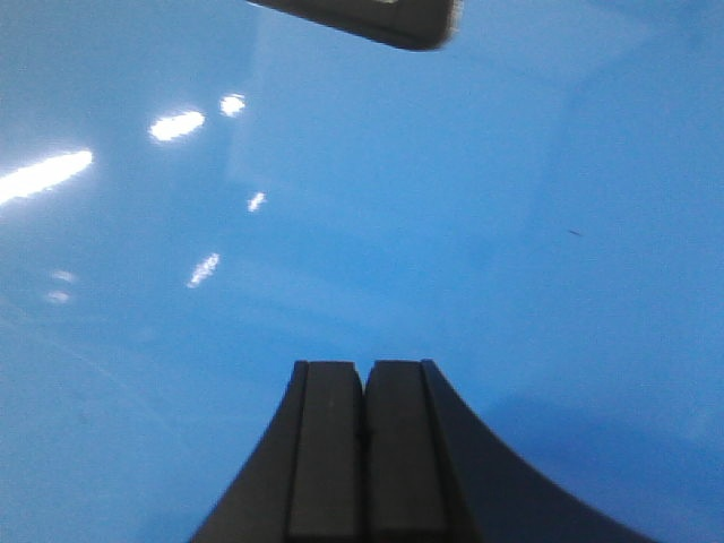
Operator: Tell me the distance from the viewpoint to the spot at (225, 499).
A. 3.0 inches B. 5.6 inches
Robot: A
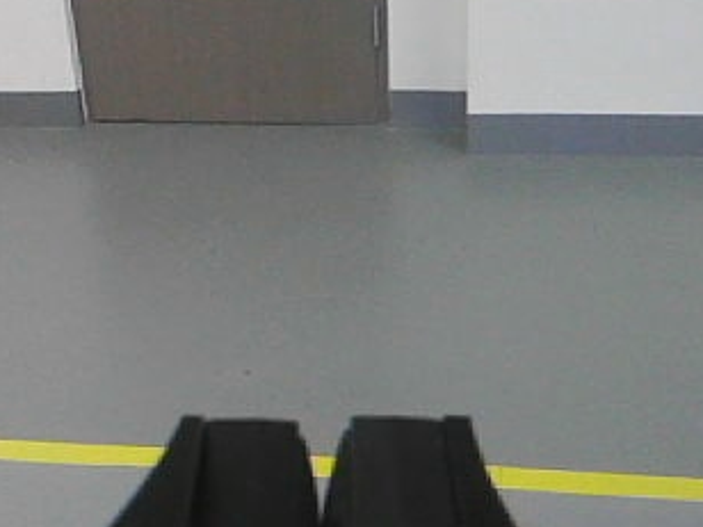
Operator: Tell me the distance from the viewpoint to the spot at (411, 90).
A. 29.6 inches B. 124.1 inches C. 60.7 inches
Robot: B
